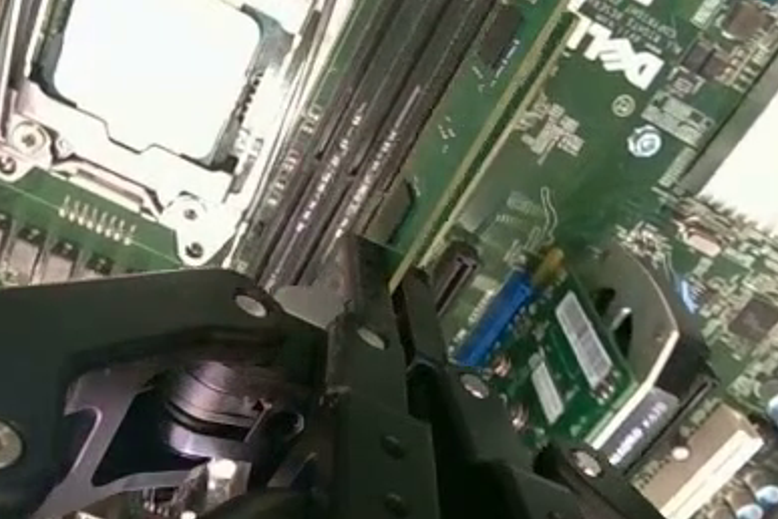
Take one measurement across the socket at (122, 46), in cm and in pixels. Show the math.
True size ≈ 7.9 cm
Opposite edges: (1, 19), (313, 91)
Size in pixels = sqrt((313 - 1)^2 + (91 - 19)^2) = 320 px
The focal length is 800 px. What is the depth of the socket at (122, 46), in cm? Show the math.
Depth = focal length * true size / size in pixels = 800 * 7.9 / 320 = 19.8 cm
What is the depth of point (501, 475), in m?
0.103
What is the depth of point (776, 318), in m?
0.228
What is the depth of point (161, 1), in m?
0.188
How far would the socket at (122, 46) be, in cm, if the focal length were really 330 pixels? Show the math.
Depth = focal length * true size / size in pixels = 330 * 7.9 / 320 = 8.1 cm
